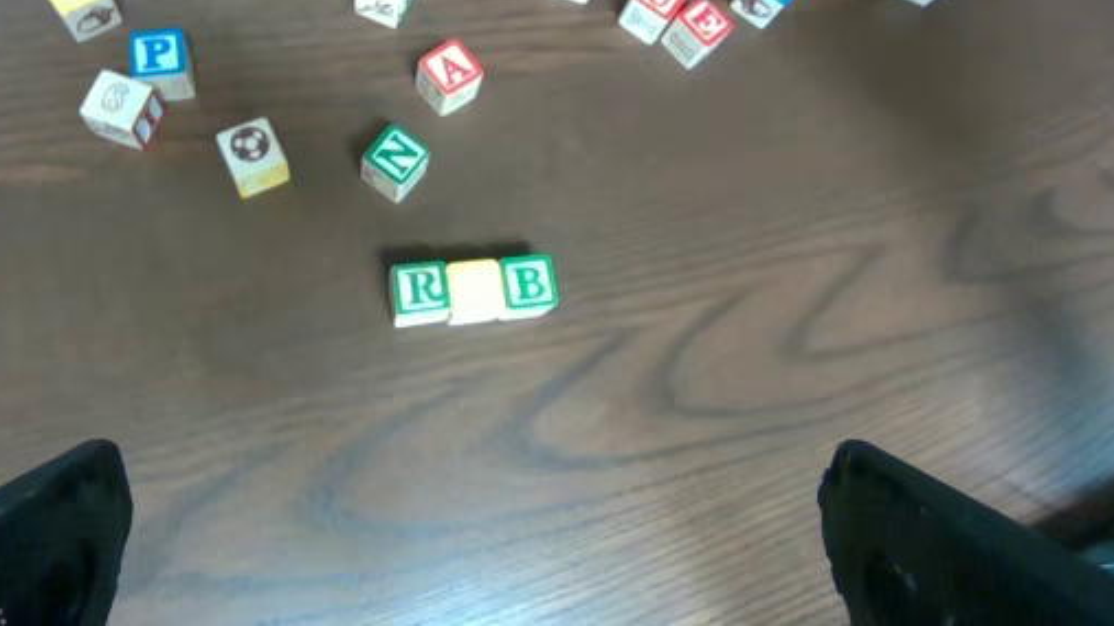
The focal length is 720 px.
- Grasp planning: width of the pale yellow cube at pixel x=475, y=275?
- I'd estimate 30 mm.
- Estimate depth: the pale yellow cube at pixel x=475, y=275.
- The pale yellow cube at pixel x=475, y=275 sits about 397 mm away.
